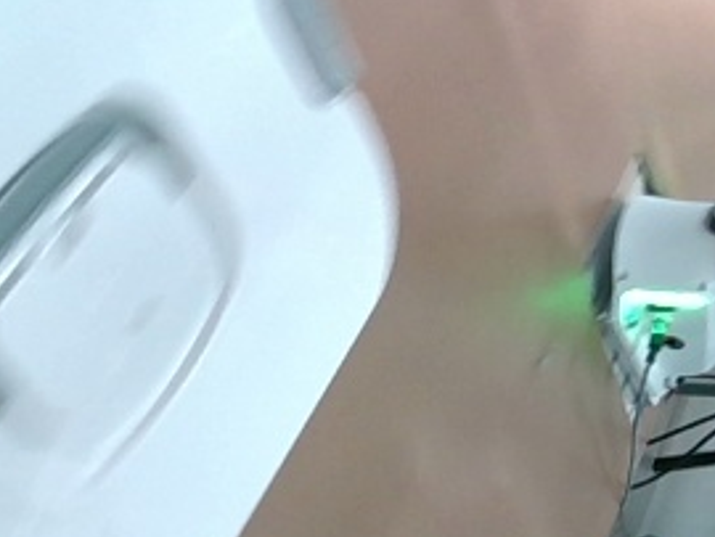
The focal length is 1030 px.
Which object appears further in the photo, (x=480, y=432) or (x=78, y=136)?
(x=480, y=432)

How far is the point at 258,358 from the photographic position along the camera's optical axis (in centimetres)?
40.4

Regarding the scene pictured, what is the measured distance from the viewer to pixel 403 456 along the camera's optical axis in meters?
0.774

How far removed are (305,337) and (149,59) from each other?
0.130 metres

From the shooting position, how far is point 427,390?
2.639ft

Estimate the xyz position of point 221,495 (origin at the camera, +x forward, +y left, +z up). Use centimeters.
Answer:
(38.5, 5.3, -8.8)

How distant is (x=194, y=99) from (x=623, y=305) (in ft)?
2.577

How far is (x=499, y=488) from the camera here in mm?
897

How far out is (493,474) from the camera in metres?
0.892

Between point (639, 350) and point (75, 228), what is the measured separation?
0.875m

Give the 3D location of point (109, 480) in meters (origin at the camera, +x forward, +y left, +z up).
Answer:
(0.343, 0.085, -0.073)

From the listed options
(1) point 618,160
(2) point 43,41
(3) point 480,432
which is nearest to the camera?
(2) point 43,41

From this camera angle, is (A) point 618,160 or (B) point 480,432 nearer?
(B) point 480,432

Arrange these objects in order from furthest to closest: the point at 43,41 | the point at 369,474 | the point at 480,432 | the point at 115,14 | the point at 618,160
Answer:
the point at 618,160, the point at 480,432, the point at 369,474, the point at 115,14, the point at 43,41

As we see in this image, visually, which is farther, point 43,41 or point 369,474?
point 369,474

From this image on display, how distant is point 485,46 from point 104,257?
60.3cm

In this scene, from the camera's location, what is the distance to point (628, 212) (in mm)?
1109

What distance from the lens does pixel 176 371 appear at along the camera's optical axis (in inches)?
14.50

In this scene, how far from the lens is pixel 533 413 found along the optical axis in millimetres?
952

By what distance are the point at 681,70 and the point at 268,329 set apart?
996 mm

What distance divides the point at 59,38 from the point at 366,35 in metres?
0.436

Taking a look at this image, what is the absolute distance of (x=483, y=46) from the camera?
88.5 centimetres

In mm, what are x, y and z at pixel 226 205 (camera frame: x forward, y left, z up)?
(391, 50, 23)
